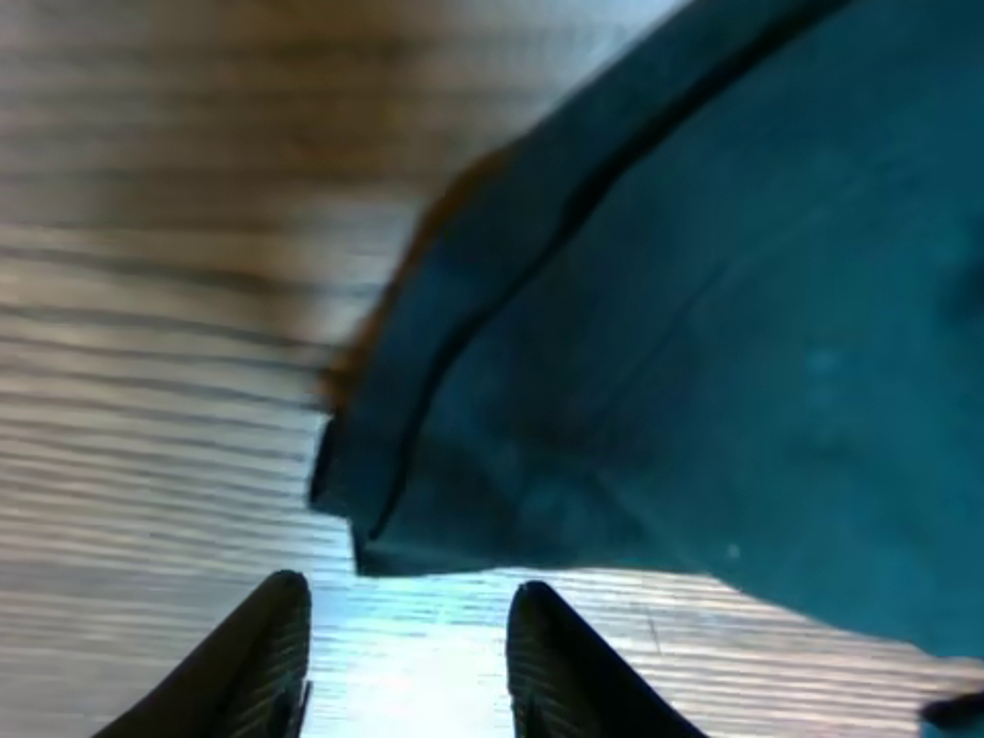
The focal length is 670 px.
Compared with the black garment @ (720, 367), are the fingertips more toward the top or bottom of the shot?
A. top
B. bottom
B
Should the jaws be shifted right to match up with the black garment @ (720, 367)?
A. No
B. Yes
B
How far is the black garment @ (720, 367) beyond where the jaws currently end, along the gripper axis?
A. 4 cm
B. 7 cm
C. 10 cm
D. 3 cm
D
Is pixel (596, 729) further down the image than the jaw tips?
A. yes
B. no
A
